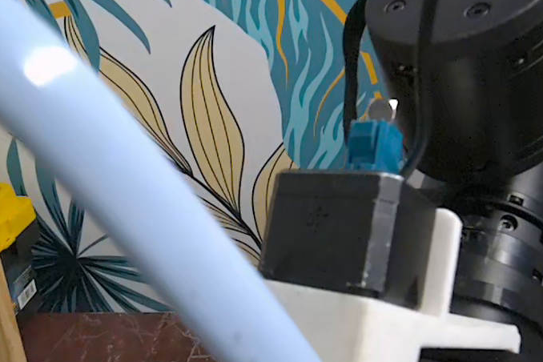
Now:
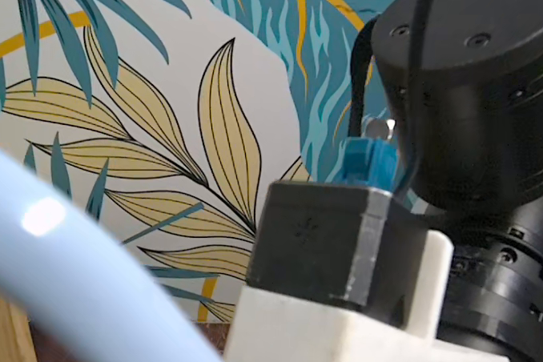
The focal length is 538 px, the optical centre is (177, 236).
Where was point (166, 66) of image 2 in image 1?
[148, 56]
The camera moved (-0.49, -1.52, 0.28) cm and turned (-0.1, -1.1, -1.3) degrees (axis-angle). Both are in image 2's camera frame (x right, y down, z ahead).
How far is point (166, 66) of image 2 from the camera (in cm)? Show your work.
Match in image 1: (148, 56)
Lens distortion: small, but non-square pixels can throw off triangulation
Depth by eye ≈ 63.9 cm
